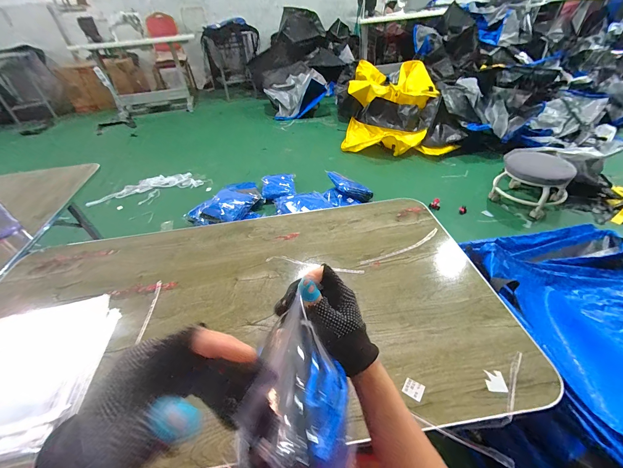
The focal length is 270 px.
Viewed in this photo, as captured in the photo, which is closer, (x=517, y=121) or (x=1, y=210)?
(x=1, y=210)

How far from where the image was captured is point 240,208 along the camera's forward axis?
1492 millimetres

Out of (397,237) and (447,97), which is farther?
(447,97)

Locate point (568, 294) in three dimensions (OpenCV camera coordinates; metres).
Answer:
(0.709, 0.168, 0.754)

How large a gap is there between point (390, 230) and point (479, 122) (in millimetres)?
1722

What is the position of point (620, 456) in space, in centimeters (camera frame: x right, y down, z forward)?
(42.5, 30.6, 37.6)

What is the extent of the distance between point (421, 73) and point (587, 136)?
1.26m

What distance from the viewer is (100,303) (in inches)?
24.81

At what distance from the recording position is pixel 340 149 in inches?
87.91

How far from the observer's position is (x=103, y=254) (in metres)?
0.75

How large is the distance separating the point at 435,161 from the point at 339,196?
897 millimetres

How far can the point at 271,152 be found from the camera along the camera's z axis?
212.9cm

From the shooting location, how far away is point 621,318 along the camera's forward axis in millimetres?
638

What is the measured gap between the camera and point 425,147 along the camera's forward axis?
2.08 m

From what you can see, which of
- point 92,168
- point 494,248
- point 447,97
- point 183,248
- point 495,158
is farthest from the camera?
point 447,97

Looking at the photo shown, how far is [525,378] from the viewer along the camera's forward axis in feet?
1.48

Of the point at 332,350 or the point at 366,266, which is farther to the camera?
the point at 366,266

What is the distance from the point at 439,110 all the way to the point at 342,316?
2250 mm

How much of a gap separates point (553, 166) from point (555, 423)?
146.3 centimetres

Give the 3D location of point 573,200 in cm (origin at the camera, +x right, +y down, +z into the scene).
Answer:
(140.1, -17.7, 146.5)

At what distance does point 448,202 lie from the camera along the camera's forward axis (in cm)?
161.1

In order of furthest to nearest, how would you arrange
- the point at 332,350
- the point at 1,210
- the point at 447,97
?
the point at 447,97 → the point at 1,210 → the point at 332,350

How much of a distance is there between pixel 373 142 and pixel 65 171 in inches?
72.86
